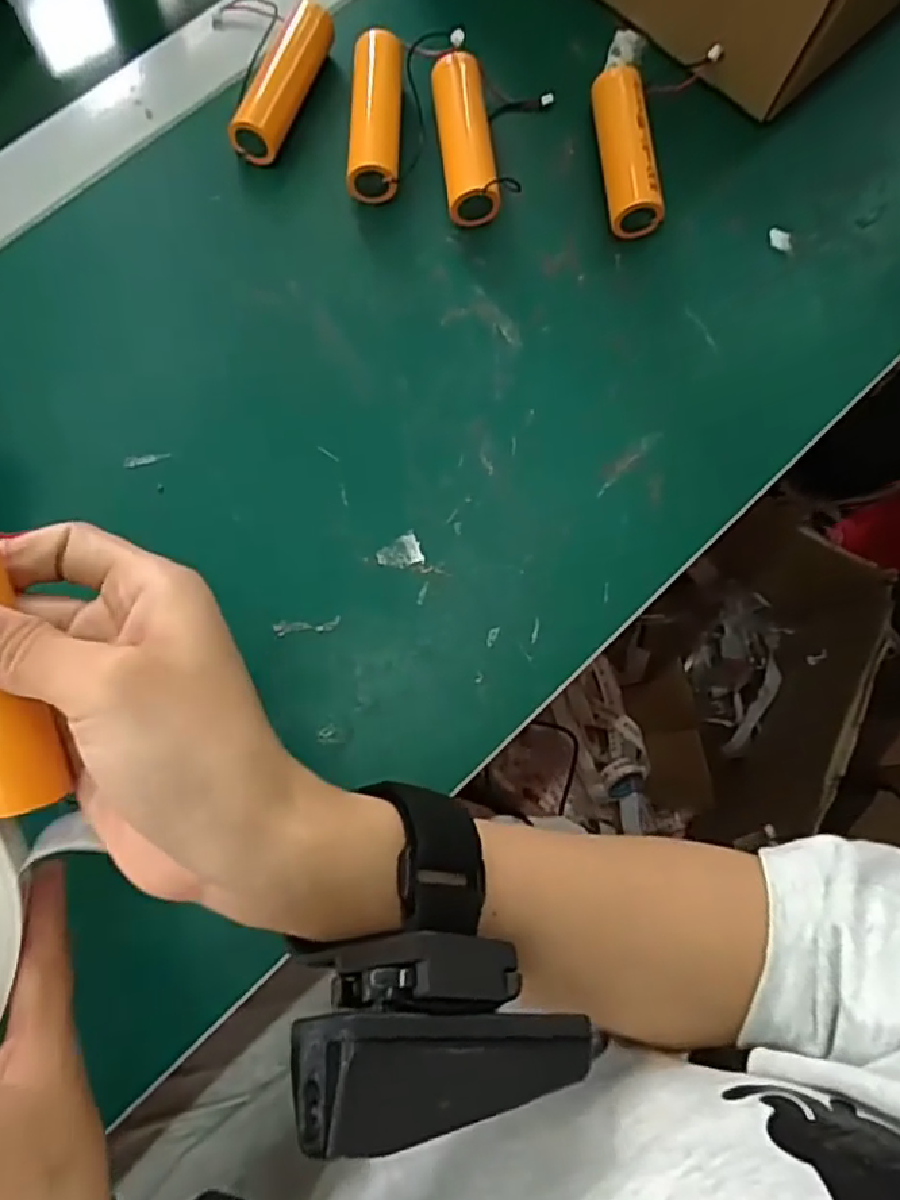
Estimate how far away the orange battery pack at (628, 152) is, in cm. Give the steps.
Opposite edges: (615, 65), (642, 238)
Real size ≈ 7.7 cm
Apparent size = √((642 − 615)² + (238 − 65)²) = 175 px
Focal length ≈ 760 px
Distance = focal length × real size ÷ apparent size = 760 × 7.7 ÷ 175 = 33.4 cm
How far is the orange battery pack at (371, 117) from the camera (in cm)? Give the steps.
Opposite edges: (379, 28), (371, 205)
Real size ≈ 7.9 cm
Apparent size = √((379 − 371)² + (205 − 28)²) = 177 px
Distance = focal length × real size ÷ apparent size = 760 × 7.9 ÷ 177 = 33.9 cm
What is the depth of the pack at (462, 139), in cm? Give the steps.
Opposite edges: (451, 50), (478, 226)
Real size ≈ 7.8 cm
Apparent size = √((478 − 451)² + (226 − 50)²) = 178 px
Distance = focal length × real size ÷ apparent size = 760 × 7.8 ÷ 178 = 33.3 cm
